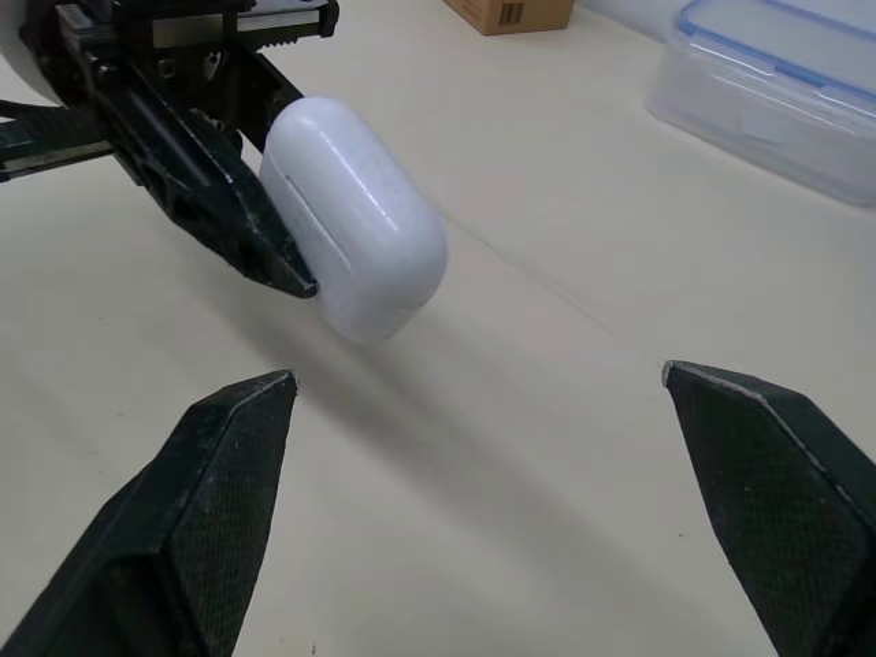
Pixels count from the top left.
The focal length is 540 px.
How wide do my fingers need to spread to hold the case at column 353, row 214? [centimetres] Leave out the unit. 3.1
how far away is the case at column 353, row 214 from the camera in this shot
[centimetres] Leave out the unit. 11.7
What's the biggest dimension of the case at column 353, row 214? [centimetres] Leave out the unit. 5.7
